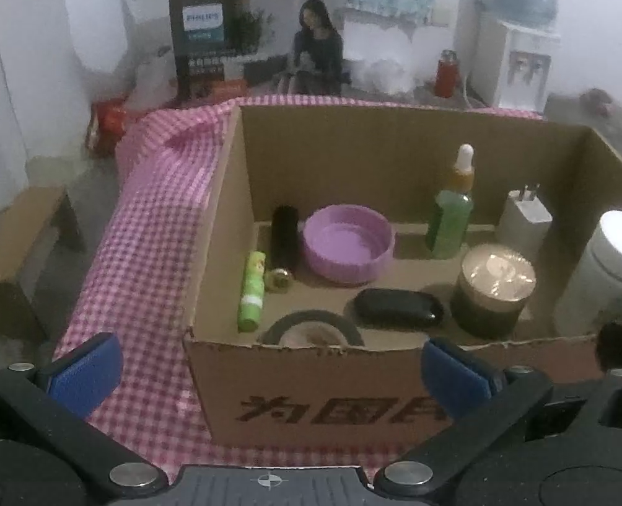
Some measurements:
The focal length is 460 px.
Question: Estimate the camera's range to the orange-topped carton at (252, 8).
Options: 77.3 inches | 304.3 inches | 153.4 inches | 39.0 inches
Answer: 39.0 inches

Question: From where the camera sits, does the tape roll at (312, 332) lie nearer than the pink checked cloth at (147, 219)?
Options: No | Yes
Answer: Yes

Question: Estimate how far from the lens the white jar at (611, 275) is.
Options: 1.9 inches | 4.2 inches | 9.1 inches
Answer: 9.1 inches

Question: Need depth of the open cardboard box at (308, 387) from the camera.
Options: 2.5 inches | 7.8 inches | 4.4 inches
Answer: 7.8 inches

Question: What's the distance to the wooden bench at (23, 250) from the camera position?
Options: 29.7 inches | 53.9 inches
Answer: 29.7 inches

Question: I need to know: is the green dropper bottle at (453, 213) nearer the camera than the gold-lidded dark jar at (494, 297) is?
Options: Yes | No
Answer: No

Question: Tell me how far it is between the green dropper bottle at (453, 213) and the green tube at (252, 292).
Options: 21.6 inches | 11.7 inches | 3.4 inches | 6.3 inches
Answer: 6.3 inches

